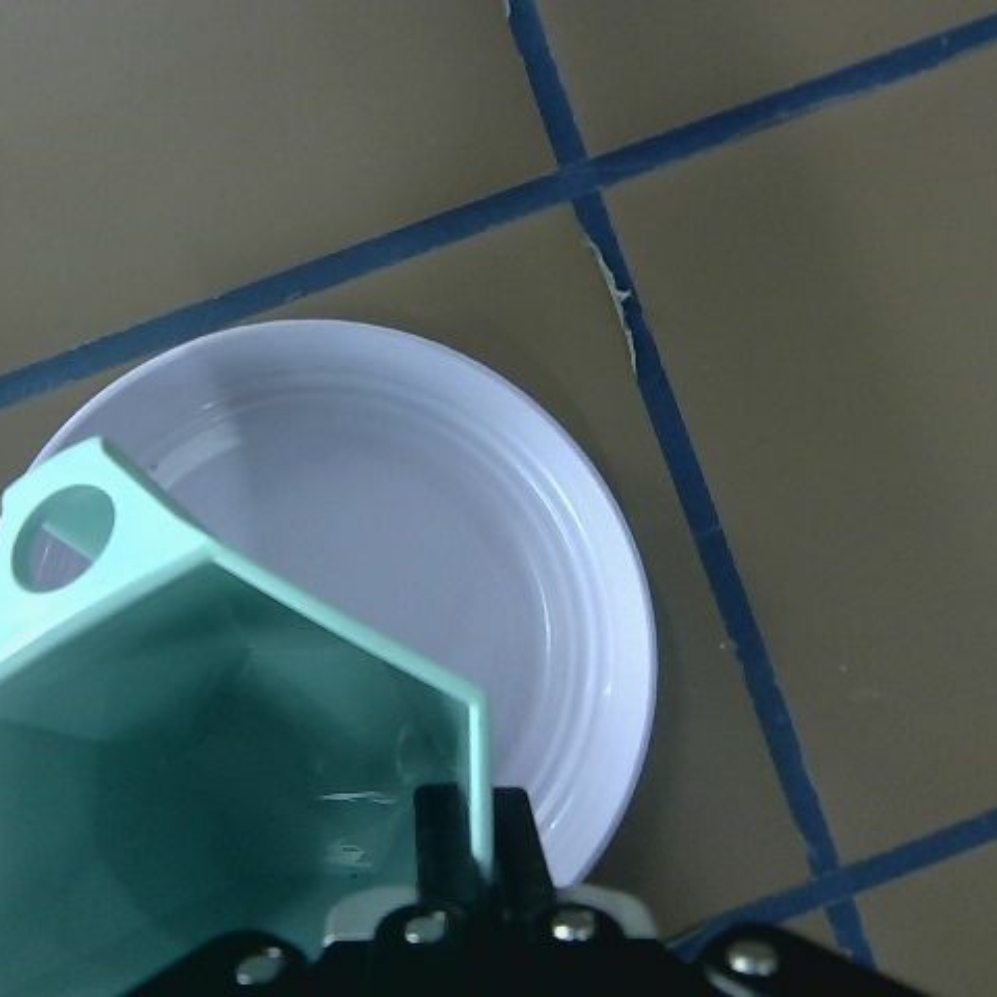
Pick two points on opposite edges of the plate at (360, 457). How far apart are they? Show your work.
Real size ≈ 17.4 cm
Edge pixels: (181, 347), (649, 726)
Size in the image = √((649 − 181)² + (726 − 347)²) = 602 px
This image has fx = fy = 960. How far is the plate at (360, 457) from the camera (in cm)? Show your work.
Distance = focal length × real size / size in the image = 960 × 17.4 / 602 = 27.7 cm
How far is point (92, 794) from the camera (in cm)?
18.5
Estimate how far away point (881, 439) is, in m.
0.307
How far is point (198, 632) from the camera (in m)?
0.194
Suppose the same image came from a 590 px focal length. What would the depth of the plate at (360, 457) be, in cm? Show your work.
Distance = focal length × real size / size in the image = 590 × 17.4 / 602 = 17.1 cm
